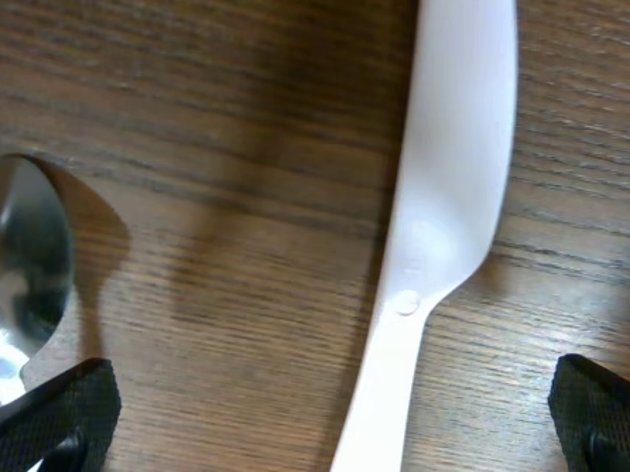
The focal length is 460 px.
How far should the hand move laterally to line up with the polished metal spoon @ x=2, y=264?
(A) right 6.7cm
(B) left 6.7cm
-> B
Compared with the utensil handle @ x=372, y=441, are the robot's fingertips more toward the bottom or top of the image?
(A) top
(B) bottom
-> A
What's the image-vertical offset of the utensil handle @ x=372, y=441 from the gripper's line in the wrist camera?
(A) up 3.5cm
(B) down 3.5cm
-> B
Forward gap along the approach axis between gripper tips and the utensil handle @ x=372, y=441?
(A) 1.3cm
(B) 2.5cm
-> A
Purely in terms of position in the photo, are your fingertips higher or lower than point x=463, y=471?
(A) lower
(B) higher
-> B
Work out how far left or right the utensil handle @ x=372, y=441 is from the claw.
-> right 1.0cm
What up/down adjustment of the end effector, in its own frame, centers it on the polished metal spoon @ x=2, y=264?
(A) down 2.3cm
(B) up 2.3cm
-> B
